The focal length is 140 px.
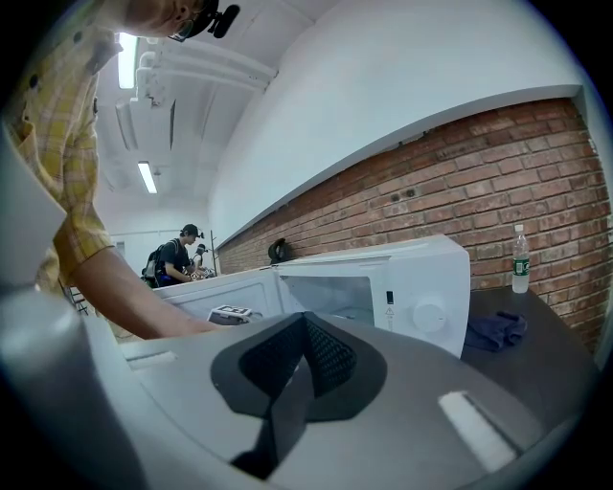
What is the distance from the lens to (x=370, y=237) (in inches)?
28.11

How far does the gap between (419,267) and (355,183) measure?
698 millimetres

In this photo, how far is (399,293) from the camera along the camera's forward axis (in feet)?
0.549

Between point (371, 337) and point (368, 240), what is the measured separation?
2.348 ft

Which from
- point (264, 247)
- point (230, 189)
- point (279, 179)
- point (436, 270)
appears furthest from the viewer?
point (230, 189)

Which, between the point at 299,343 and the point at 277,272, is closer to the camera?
the point at 299,343

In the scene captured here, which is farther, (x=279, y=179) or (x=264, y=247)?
(x=264, y=247)

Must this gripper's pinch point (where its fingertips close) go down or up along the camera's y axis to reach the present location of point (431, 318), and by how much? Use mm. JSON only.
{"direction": "down", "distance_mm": 35}

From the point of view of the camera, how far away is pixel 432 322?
124 millimetres

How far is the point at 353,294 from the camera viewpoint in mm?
544

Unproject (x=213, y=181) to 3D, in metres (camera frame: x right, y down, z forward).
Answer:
(-2.263, -1.450, 2.974)

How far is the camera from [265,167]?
1166 millimetres

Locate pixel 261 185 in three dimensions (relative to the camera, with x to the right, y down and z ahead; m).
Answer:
(-0.429, -0.522, 1.253)

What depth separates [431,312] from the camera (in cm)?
12.6

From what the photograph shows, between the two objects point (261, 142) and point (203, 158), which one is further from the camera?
point (203, 158)

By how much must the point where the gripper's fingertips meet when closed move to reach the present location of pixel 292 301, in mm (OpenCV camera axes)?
(-43, 151, 360)

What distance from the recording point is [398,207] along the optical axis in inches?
23.46

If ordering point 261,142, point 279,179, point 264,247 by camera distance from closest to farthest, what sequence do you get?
point 279,179 → point 261,142 → point 264,247

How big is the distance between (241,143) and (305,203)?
1415 mm

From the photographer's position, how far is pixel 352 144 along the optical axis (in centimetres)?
59.6

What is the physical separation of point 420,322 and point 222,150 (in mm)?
3315

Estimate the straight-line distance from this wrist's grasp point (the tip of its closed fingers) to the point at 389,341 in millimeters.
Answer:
67

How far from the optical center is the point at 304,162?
2.744ft

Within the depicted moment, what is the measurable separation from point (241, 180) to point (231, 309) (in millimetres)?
1733

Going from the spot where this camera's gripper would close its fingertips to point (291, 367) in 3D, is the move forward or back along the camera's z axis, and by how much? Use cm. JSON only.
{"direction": "back", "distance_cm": 2.3}

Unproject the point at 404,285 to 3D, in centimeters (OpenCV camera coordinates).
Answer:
(12.4, 5.6, 16.1)

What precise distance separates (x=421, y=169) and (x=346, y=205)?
0.422m
